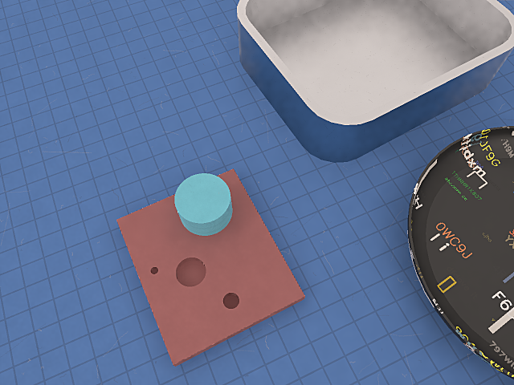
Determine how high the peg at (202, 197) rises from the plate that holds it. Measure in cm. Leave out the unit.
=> 3
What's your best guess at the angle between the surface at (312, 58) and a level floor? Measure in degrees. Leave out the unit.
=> 0
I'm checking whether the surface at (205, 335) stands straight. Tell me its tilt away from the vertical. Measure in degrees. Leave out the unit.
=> 90
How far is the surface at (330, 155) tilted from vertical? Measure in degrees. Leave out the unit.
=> 0
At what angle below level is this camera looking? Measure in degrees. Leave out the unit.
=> 63
